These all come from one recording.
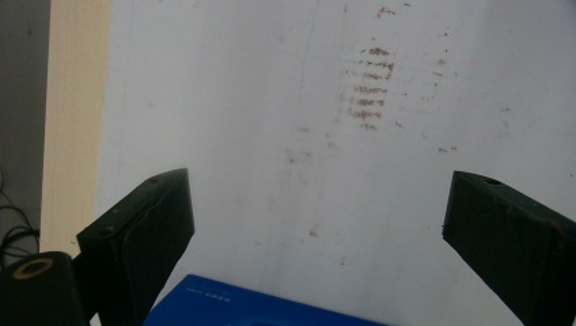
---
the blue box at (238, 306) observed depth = 291 mm.
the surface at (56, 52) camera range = 329 mm.
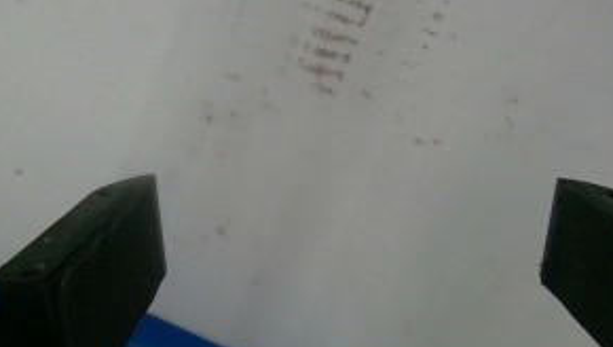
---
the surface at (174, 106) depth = 305 mm.
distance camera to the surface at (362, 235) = 300 mm.
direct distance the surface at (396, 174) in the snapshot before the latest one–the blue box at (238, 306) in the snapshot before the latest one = 199 mm.
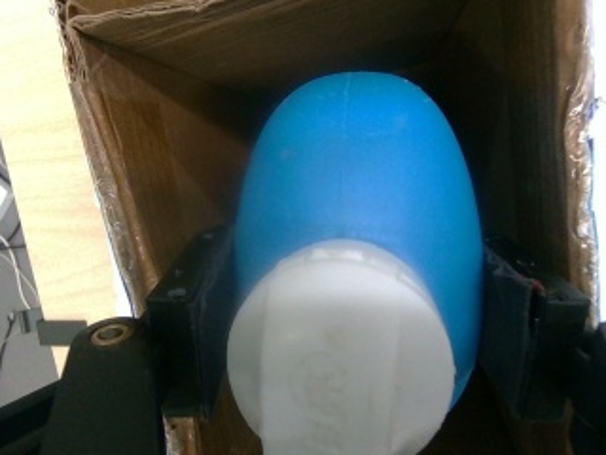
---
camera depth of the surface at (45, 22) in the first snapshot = 1125 mm.
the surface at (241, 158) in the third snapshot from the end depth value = 294 mm.
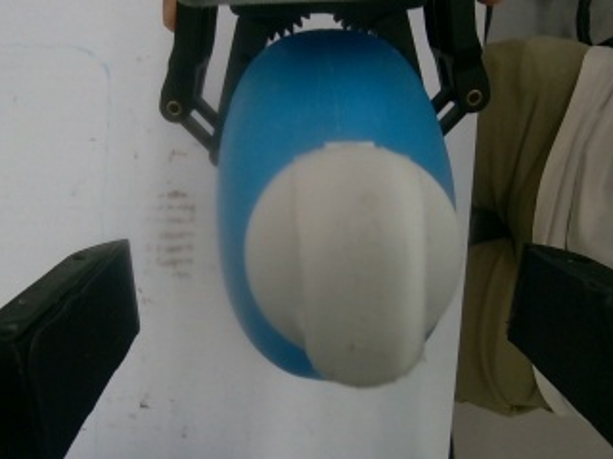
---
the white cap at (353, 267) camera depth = 51 mm.
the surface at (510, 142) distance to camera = 428 mm.
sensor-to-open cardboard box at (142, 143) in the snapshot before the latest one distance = 105 mm.
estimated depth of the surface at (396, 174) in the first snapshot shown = 273 mm.
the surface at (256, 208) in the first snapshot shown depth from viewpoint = 299 mm.
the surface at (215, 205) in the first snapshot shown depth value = 306 mm.
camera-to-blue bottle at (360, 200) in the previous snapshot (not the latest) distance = 77 mm.
